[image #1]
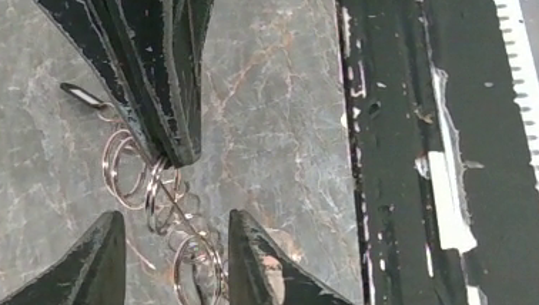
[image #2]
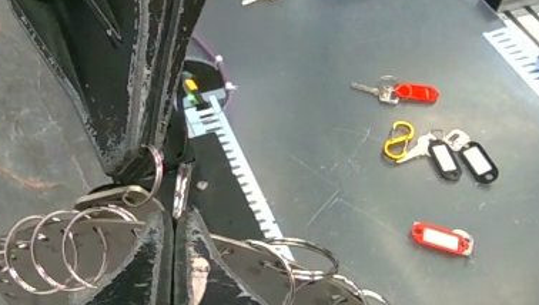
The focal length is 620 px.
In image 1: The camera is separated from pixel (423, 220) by 43.4 cm.
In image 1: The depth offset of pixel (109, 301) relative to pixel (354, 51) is -38.6 cm.
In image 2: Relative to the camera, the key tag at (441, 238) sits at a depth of 58.1 cm.
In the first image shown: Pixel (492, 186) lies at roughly 43.5 cm from the camera.
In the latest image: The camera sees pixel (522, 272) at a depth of 57.6 cm.
